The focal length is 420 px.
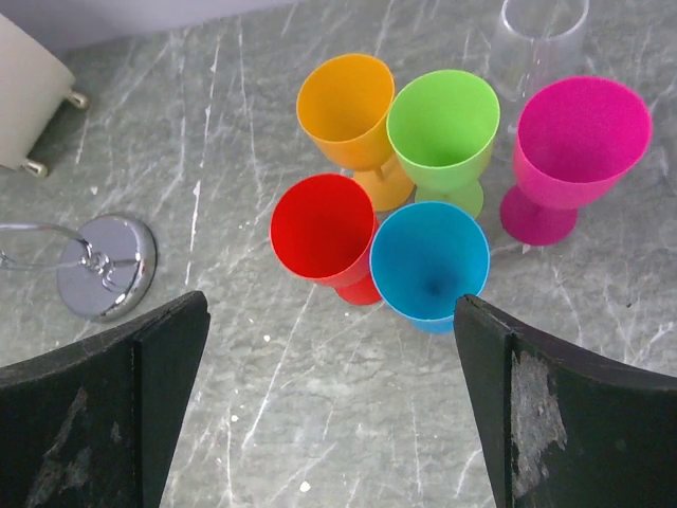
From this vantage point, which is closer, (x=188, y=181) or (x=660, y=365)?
(x=660, y=365)

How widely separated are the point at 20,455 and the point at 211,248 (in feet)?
1.582

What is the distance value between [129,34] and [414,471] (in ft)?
2.482

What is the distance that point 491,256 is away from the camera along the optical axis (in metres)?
0.436

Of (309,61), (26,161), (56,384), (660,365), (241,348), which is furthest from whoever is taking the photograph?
(26,161)

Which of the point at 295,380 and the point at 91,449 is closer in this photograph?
the point at 91,449

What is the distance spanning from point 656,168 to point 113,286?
634mm

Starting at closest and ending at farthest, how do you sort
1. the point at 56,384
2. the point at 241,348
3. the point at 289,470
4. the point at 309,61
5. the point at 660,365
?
the point at 56,384 < the point at 660,365 < the point at 289,470 < the point at 241,348 < the point at 309,61

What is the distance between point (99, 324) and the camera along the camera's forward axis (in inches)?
21.39

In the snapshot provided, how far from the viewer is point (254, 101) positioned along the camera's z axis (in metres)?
0.573

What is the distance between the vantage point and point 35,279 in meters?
0.593

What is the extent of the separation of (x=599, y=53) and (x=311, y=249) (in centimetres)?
39.7

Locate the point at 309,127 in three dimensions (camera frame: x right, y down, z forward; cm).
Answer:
(-3.2, -10.5, 35.5)

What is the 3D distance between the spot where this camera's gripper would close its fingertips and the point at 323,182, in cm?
19.5

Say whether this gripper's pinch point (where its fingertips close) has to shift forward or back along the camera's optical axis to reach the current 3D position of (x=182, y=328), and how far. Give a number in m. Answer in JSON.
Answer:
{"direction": "back", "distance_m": 0.022}

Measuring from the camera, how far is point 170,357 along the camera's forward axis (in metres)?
0.118

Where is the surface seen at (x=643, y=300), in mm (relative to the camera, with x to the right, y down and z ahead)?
(281, 46, 389)

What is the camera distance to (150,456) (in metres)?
0.105

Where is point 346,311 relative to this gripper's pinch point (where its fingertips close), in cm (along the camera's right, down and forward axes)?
(0.3, 5.0, 31.2)

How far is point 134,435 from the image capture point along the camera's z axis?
9.8cm

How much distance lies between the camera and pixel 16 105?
548 millimetres

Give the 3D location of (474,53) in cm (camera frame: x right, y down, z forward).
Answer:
(15.6, -24.1, 50.4)

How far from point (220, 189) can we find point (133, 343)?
1.561 feet

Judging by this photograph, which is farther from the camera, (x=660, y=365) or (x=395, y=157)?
(x=395, y=157)

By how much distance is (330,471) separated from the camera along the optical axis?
42.2 cm

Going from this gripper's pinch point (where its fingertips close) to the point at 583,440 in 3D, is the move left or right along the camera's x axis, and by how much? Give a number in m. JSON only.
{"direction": "right", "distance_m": 0.043}

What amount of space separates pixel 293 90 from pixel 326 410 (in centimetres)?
40.7
